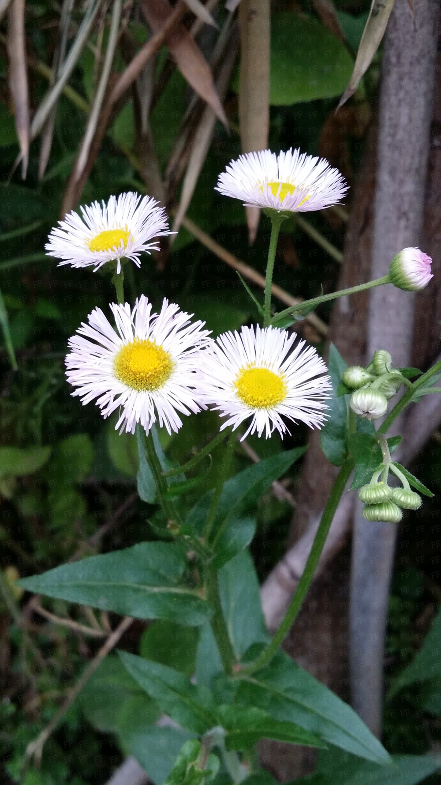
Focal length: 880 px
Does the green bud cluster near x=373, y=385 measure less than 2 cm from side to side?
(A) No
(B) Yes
(B) Yes
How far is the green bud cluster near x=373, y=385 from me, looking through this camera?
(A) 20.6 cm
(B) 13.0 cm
(B) 13.0 cm
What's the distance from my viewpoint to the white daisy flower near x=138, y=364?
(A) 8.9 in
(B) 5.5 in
(B) 5.5 in
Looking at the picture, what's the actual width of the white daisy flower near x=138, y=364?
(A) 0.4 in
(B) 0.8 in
(B) 0.8 in
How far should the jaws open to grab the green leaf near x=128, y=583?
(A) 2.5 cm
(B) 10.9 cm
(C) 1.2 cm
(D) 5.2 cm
(C) 1.2 cm
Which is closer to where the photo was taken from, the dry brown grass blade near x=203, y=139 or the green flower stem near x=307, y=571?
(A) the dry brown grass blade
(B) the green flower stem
(B) the green flower stem
